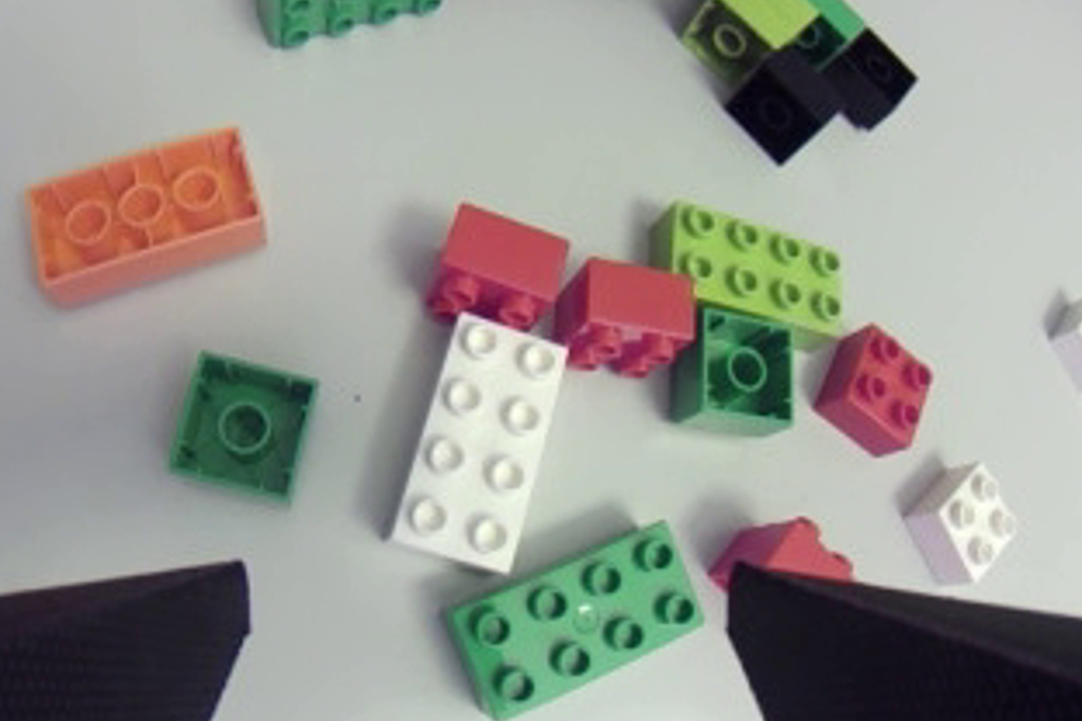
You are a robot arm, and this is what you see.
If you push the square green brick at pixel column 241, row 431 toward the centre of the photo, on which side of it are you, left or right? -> left
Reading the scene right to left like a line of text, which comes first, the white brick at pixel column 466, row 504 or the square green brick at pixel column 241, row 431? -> the white brick
